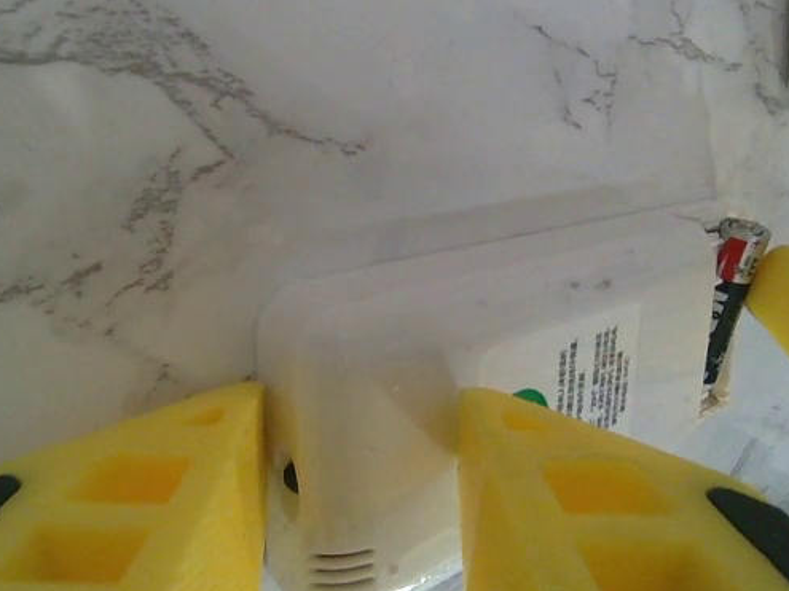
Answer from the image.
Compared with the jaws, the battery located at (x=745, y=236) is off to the right.
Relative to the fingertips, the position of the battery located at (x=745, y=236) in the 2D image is higher.
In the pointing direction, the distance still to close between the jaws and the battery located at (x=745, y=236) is 49 millimeters.
